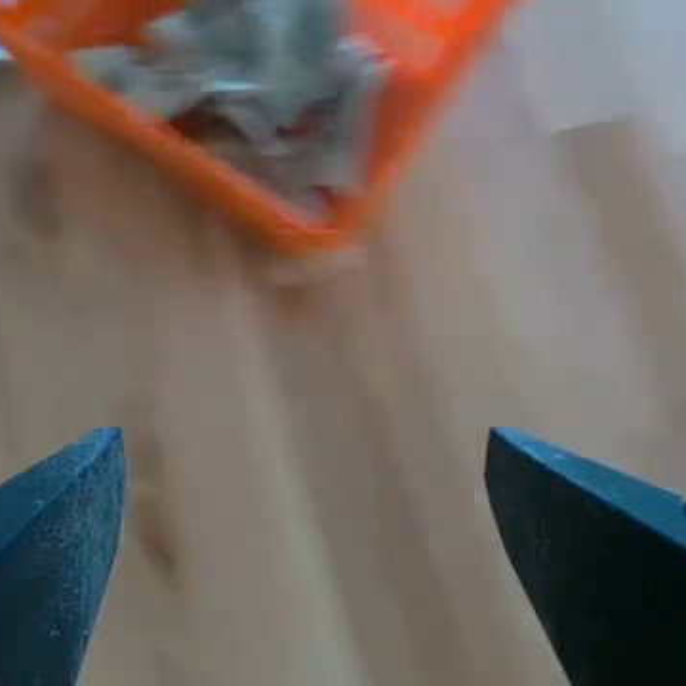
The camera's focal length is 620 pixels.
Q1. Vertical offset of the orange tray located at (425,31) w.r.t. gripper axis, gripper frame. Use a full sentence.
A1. On the wrist cam picture, the orange tray located at (425,31) is away from where the fingers aim, vertically, by 8.5 centimeters up.

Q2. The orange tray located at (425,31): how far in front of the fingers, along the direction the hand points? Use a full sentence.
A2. The along-axis distance from the fingertips to the orange tray located at (425,31) works out to 16.6 centimeters.

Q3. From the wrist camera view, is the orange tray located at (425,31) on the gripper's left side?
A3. nope

